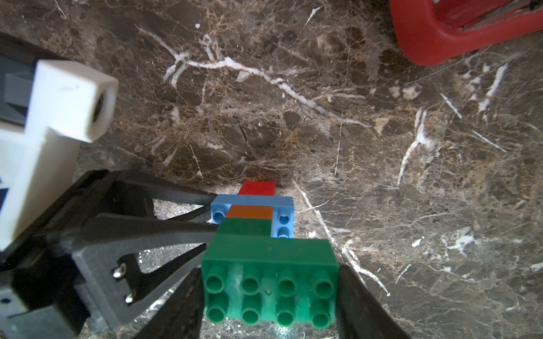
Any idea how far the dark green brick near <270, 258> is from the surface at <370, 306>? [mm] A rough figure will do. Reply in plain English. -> Somewhere around 42 mm.
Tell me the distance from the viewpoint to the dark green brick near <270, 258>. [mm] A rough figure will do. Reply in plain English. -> Close to 88 mm.
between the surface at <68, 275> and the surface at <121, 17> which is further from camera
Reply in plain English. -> The surface at <121, 17> is the farther one.
